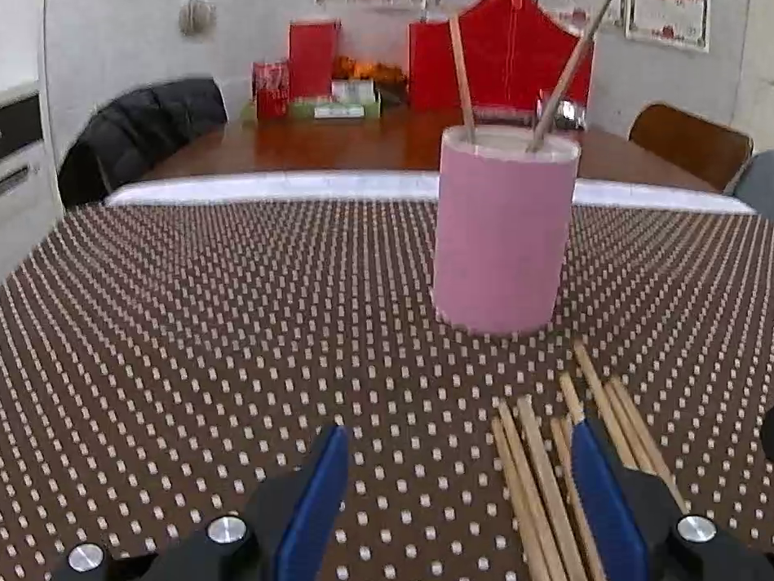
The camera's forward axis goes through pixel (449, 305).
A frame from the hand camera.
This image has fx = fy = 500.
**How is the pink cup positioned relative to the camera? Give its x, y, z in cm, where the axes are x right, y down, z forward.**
(2.5, -5.6, 26.3)

